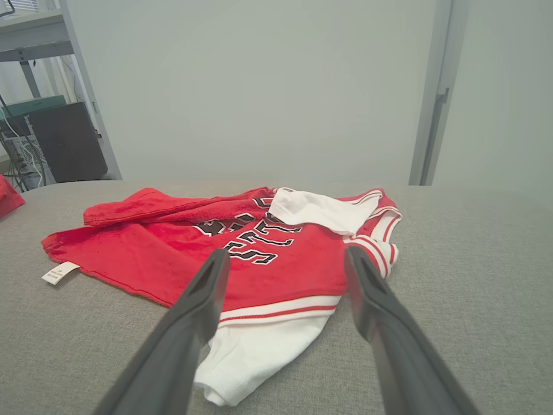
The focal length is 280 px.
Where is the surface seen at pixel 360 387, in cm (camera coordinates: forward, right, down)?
(19.4, 6.2, 13.1)

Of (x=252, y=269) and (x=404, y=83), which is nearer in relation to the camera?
(x=252, y=269)

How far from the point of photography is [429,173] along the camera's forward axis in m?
0.80

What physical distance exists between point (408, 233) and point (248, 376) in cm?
26.2

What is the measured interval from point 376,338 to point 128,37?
1.01 m

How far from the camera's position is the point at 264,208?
0.38 m

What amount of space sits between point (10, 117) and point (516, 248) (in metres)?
1.91

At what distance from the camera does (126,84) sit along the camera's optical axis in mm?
889

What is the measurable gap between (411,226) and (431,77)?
518mm

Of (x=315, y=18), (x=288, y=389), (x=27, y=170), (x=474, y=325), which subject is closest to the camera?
(x=288, y=389)

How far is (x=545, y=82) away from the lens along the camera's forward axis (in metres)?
0.65

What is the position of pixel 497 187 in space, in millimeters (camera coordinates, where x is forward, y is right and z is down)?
(767, 612, -57)

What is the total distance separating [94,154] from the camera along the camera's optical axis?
1.93m

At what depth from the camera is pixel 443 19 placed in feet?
2.14

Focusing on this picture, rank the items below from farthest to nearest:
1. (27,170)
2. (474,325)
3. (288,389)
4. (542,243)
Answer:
(27,170) > (542,243) > (474,325) > (288,389)

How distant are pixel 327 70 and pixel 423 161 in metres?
0.36

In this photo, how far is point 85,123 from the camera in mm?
1846

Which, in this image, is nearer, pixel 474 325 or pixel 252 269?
pixel 474 325

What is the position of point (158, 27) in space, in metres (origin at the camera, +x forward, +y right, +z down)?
(0.796, -0.317, -0.481)

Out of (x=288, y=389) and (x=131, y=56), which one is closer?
(x=288, y=389)

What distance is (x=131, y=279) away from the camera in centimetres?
29.8

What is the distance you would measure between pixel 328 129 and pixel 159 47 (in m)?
0.52

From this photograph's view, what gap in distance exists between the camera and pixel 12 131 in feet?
4.62
